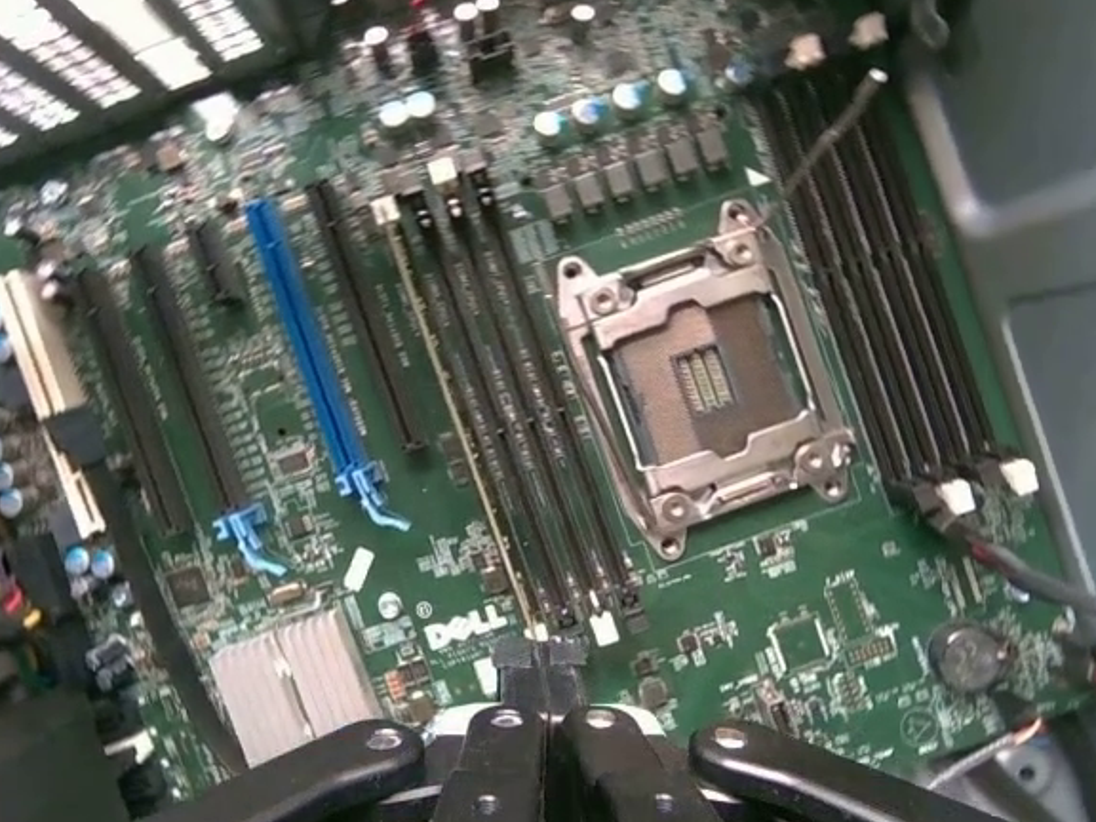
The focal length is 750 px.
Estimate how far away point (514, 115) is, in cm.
24.2
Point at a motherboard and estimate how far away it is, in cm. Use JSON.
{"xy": [469, 337], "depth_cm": 23.8}
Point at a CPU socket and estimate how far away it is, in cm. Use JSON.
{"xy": [691, 343], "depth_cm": 23.9}
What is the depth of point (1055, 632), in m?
0.24
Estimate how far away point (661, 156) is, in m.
0.24
